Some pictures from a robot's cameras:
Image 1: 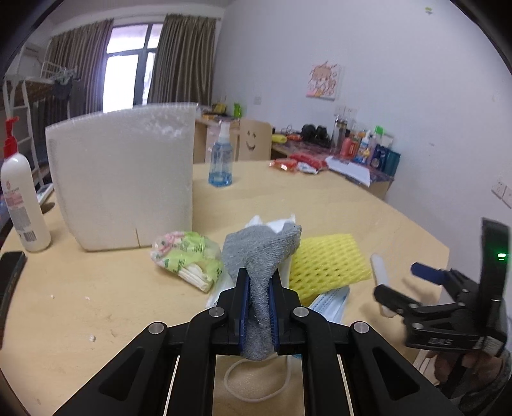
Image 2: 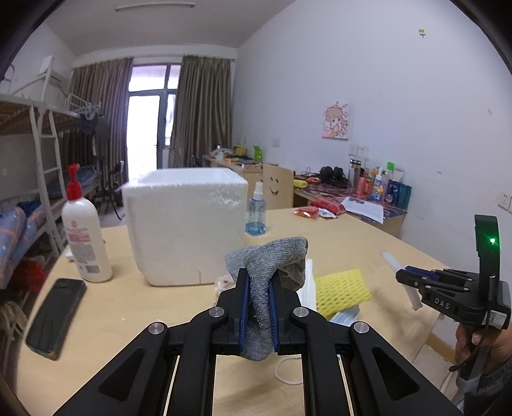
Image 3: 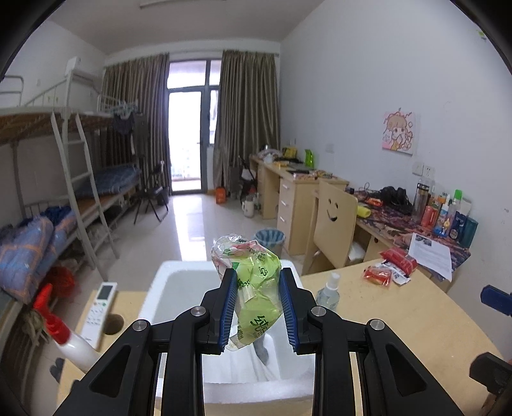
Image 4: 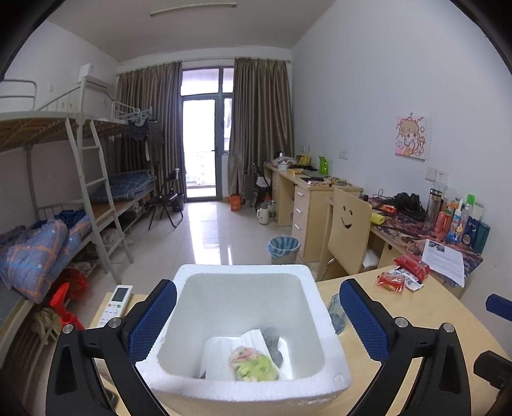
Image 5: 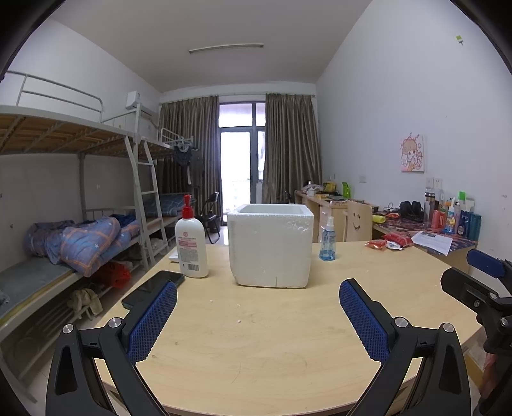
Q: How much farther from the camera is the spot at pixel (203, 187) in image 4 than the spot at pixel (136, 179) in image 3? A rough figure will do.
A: 89 cm
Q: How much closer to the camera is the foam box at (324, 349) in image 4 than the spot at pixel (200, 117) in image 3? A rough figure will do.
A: 297 cm
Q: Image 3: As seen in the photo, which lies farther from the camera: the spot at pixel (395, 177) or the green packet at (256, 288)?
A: The spot at pixel (395, 177)
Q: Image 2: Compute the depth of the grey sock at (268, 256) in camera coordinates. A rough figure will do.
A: 11 cm
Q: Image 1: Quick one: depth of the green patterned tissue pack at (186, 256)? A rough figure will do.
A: 18 cm
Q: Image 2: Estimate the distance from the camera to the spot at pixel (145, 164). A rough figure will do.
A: 321 cm
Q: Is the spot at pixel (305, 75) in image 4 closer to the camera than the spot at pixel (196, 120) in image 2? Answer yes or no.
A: Yes
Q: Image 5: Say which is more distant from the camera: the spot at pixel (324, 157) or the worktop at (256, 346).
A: The spot at pixel (324, 157)
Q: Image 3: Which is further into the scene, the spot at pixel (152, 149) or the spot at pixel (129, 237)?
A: The spot at pixel (152, 149)
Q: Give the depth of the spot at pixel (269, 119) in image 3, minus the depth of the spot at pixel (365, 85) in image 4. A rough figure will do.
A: 190 cm
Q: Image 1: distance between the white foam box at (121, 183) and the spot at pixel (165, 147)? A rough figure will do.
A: 6 cm
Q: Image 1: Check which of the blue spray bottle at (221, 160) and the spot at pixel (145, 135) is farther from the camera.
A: The blue spray bottle at (221, 160)
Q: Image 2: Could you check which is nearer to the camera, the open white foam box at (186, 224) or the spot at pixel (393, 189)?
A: The open white foam box at (186, 224)
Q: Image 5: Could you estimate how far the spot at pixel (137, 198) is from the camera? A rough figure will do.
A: 161 cm
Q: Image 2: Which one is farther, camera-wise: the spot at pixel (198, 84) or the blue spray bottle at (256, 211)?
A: The spot at pixel (198, 84)
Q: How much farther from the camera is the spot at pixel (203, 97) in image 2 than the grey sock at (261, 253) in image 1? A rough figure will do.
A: 293 cm
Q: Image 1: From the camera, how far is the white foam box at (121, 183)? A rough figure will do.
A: 16 cm
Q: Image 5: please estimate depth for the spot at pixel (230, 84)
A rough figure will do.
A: 344 cm
